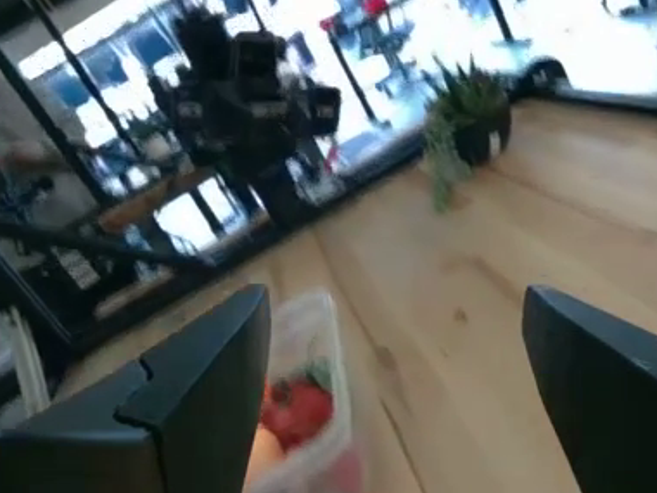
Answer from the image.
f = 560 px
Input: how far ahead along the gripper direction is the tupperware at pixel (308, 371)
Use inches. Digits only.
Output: 9.2
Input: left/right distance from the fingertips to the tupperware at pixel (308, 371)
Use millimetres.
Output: left 47
